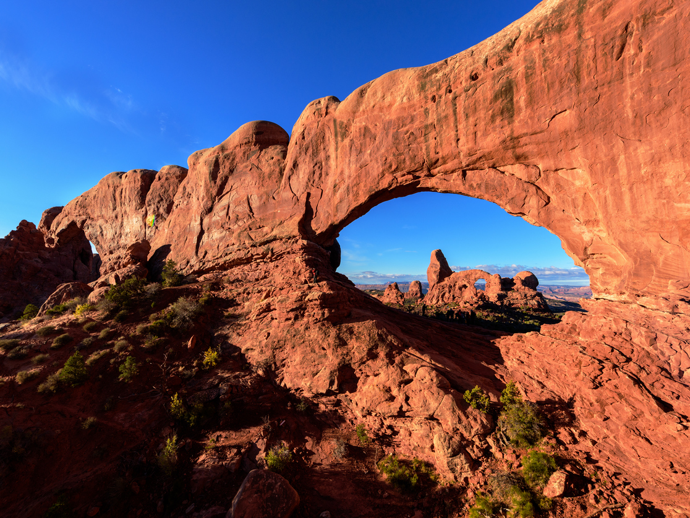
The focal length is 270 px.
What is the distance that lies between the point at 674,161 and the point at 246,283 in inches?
902

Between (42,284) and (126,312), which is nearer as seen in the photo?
(126,312)

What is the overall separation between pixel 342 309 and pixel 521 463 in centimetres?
990

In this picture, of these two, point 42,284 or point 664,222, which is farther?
point 42,284

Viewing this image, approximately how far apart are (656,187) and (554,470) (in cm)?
1201

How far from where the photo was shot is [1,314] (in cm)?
2664

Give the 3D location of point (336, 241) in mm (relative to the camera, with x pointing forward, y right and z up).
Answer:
(31228, -1186, 2023)

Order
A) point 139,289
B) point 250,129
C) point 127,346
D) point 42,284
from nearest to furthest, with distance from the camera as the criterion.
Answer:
point 127,346 → point 139,289 → point 250,129 → point 42,284

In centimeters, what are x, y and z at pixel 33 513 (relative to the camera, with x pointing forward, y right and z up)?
(852, -1040, -848)

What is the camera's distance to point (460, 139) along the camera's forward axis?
630 inches

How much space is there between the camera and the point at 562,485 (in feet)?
31.0

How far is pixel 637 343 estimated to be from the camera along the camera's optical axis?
11.4m

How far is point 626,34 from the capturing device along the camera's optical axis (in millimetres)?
12031

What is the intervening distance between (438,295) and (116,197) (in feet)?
167

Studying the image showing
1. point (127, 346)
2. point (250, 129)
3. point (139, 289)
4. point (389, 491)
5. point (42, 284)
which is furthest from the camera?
point (42, 284)

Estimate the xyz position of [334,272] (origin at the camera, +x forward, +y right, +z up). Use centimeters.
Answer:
(2265, -102, -112)

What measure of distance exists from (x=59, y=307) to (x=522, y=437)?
29207mm

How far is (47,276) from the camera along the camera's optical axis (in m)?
33.7

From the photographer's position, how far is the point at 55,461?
1017cm

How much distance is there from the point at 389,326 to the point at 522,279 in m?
44.9

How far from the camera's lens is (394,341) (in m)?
14.3

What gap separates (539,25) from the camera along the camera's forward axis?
1387cm
